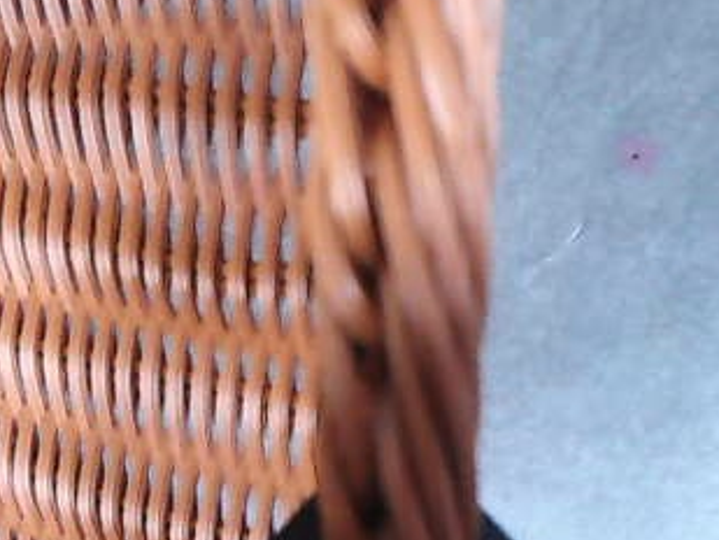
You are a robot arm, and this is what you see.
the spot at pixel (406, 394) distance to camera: 87 millimeters
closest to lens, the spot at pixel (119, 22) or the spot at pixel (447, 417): the spot at pixel (447, 417)
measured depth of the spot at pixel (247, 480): 178 millimeters
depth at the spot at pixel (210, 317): 179 millimeters
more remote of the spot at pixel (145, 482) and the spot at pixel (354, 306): the spot at pixel (145, 482)
